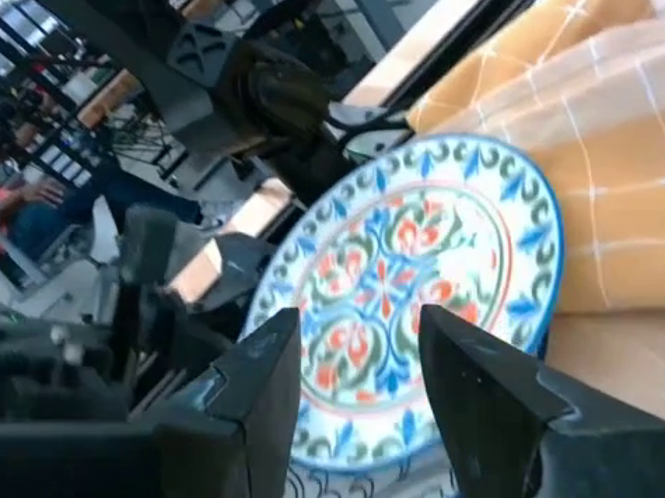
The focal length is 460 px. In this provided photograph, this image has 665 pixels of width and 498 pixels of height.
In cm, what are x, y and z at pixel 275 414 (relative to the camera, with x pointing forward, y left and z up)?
(7.1, 0.9, -2.6)

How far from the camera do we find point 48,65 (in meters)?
1.597

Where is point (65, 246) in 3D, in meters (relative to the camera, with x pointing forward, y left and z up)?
(1.675, 1.012, 0.008)

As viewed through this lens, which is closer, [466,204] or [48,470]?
[48,470]

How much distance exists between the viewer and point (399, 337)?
0.244m

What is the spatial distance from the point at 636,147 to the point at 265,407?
0.214 metres

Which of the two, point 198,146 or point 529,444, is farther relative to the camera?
point 198,146

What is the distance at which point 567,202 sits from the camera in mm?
227

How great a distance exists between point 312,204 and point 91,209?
160.3 cm

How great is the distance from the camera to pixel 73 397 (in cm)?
14.8

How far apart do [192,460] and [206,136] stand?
0.948ft

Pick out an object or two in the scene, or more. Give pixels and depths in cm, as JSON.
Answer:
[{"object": "patterned plate", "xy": [412, 283], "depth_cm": 26.0}]

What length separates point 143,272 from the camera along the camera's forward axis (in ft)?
0.642

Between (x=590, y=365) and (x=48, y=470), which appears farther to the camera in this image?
(x=590, y=365)

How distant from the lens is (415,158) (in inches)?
11.77

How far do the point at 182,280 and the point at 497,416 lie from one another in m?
0.458

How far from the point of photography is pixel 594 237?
212 mm

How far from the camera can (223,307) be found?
1.123ft
